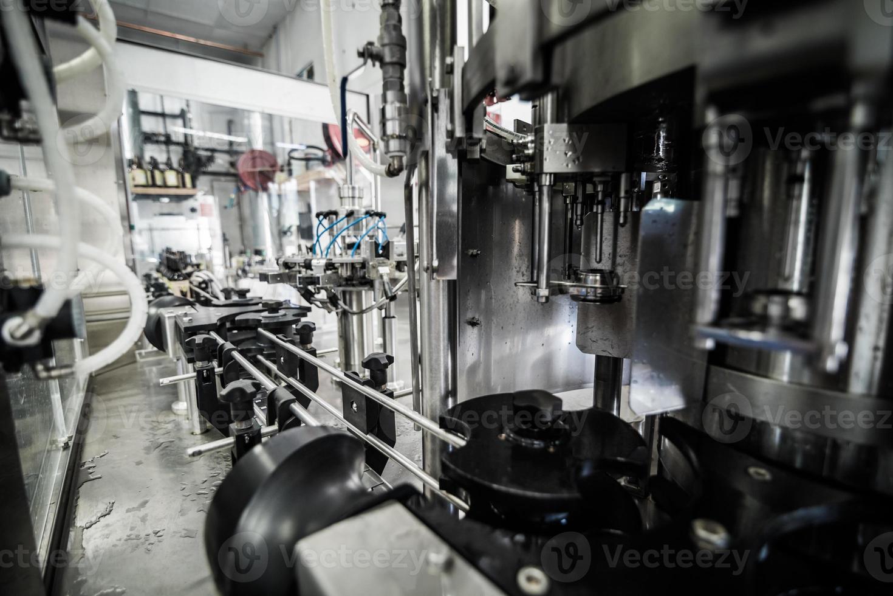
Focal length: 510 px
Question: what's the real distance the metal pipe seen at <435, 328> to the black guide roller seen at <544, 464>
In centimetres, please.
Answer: 36.1 cm

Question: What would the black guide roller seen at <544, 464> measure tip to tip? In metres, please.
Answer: 0.248 m

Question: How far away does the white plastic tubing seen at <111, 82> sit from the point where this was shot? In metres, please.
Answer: 0.556 m

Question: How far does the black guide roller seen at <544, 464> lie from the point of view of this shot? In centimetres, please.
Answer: 57.3 cm

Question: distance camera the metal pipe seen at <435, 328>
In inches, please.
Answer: 34.7 in

